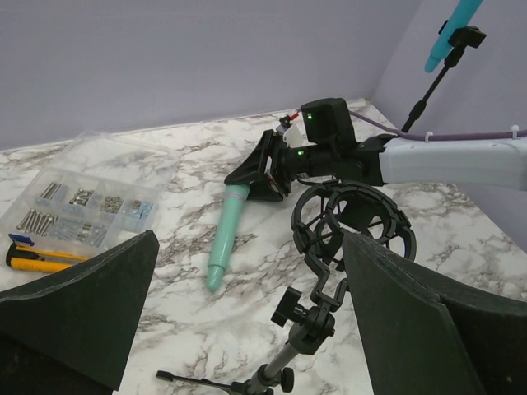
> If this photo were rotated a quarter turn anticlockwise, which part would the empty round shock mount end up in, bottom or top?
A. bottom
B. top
B.
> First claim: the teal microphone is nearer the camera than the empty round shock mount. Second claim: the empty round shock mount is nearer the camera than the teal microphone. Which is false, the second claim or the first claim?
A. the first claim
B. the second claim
A.
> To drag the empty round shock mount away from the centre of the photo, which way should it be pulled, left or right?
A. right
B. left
A.
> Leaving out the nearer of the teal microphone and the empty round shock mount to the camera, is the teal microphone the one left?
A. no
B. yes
B.
